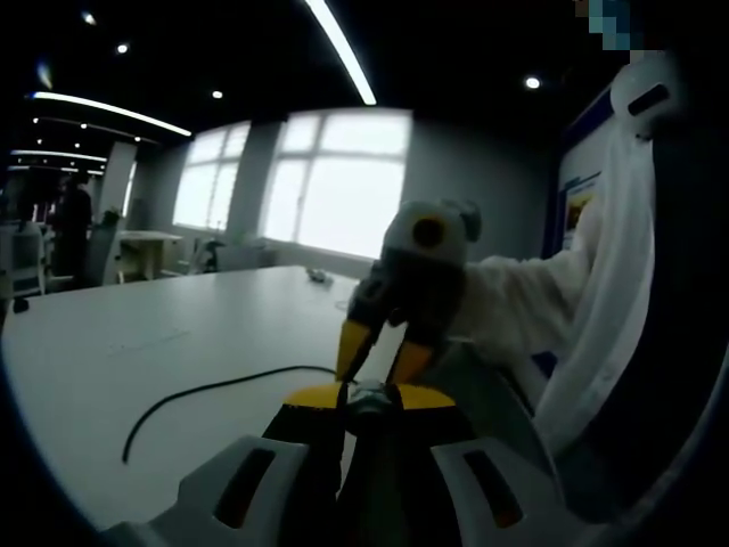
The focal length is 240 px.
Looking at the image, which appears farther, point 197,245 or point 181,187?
point 181,187

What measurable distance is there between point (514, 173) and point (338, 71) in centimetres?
218.8

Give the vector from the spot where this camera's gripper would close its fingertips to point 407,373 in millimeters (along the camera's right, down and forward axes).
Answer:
(22, 4, 29)

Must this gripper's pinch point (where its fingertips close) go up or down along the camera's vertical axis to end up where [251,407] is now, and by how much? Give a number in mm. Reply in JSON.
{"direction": "down", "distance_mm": 190}

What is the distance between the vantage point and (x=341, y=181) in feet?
8.167

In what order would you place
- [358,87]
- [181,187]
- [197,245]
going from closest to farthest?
1. [358,87]
2. [197,245]
3. [181,187]

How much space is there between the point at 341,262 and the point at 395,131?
1.570 meters

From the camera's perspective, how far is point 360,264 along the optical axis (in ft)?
8.293

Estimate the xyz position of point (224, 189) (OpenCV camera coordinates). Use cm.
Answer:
(-203.8, -122.7, 284.7)

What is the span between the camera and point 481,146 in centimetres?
203.5

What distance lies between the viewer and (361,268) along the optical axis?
8.294 ft

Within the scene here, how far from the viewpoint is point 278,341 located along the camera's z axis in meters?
0.677

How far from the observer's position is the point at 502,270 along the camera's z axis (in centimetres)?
28.6

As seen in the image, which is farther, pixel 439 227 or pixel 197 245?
pixel 197 245

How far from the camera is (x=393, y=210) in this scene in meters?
2.375

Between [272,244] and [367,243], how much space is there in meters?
1.192

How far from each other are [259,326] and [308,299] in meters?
0.464

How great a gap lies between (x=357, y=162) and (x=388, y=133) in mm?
481

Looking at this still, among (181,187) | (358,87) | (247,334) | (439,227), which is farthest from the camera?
(181,187)

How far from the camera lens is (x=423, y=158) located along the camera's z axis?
2.220 m

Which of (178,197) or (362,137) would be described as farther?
(178,197)

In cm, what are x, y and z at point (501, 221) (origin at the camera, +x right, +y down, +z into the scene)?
(131.6, -53.3, 207.4)

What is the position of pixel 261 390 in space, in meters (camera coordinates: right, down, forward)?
(-0.223, 0.239, 0.429)

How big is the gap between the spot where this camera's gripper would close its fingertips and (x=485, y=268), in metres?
0.238

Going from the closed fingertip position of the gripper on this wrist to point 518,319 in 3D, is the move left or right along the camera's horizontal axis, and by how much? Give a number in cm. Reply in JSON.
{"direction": "right", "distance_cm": 20.4}

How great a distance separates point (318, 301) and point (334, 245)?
57.69 inches

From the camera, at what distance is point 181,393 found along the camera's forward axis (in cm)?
32.1
